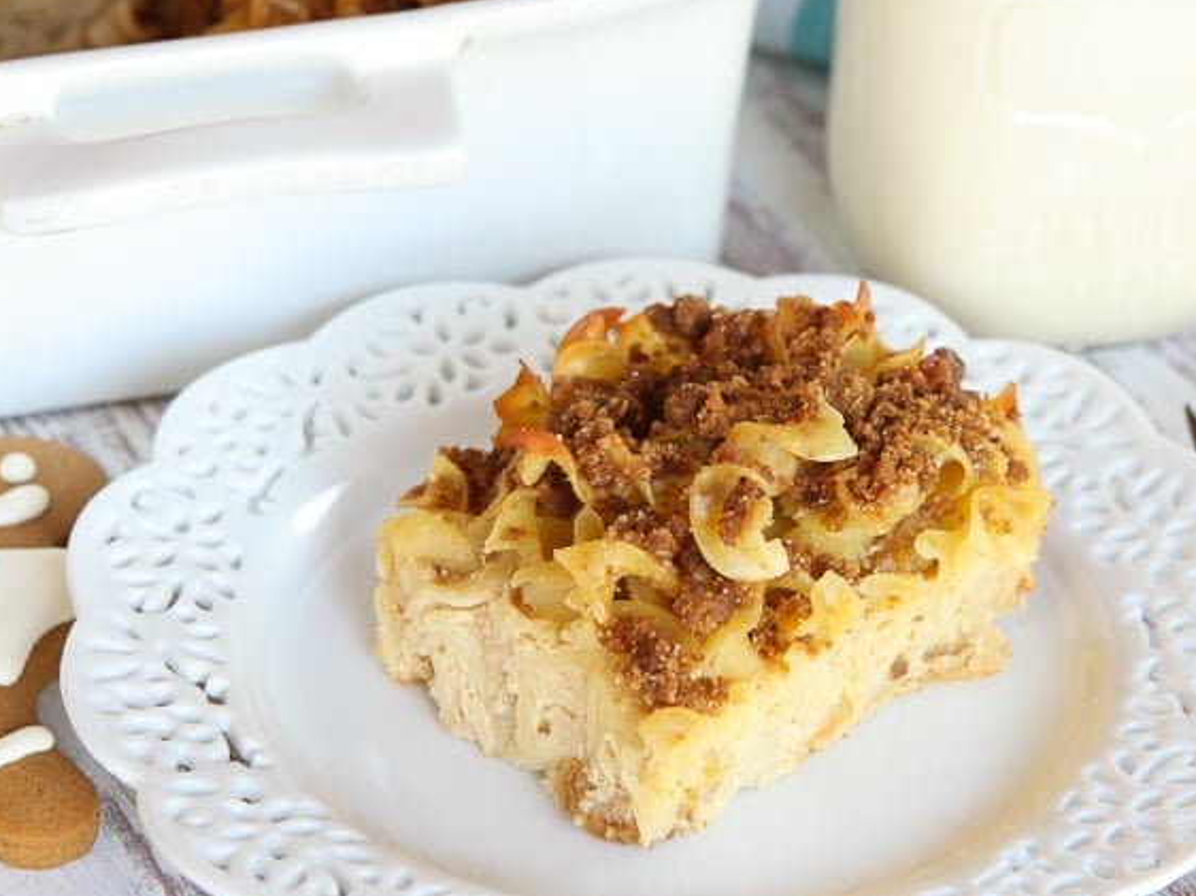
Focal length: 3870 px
Input: How far off is the noodle kugel casserole seen at column 707, row 556 from whoever took this picture?
Output: 23.7 inches.
Input: Check whether the distance from the camera to the white scalloped plate seen at column 777, row 867 exceeds 40 inches. Return a boolean.
Output: False
Input: Work out how far point column 1150, row 62 is from the camera's viewpoint.
Output: 27.3 inches.
